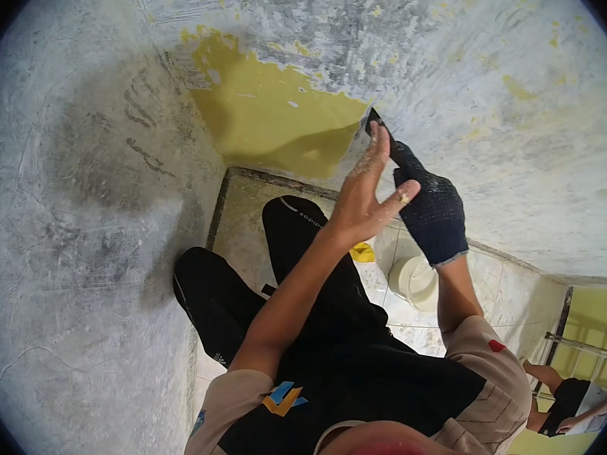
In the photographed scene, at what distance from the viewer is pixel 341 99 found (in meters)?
0.30

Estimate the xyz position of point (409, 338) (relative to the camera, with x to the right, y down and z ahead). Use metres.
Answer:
(0.456, 0.481, 0.846)

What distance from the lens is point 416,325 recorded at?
34.15 inches

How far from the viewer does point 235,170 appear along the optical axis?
2.572 feet

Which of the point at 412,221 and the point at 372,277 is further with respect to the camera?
the point at 372,277

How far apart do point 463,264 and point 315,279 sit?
219mm

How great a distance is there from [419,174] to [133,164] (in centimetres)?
39.0

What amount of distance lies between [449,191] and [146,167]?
43.4cm

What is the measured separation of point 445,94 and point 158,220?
1.626 feet

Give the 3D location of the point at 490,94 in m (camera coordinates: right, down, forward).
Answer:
(0.220, -0.157, 0.173)

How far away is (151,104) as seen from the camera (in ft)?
0.83

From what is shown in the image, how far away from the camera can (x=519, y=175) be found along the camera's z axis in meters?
0.28

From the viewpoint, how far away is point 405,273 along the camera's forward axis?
73.4 centimetres

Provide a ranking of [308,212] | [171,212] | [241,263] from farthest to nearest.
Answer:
[241,263], [308,212], [171,212]

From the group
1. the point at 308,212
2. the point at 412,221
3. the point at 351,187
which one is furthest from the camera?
the point at 308,212

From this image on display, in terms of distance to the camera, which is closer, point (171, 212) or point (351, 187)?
point (351, 187)

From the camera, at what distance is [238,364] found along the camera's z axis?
320 mm

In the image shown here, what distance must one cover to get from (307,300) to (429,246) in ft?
0.66

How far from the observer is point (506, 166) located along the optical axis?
0.28 meters

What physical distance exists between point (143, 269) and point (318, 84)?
1.363ft

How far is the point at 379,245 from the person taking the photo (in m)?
0.86

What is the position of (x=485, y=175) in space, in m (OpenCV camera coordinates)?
(0.361, -0.103, 0.350)

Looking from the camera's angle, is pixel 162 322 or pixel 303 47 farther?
pixel 162 322
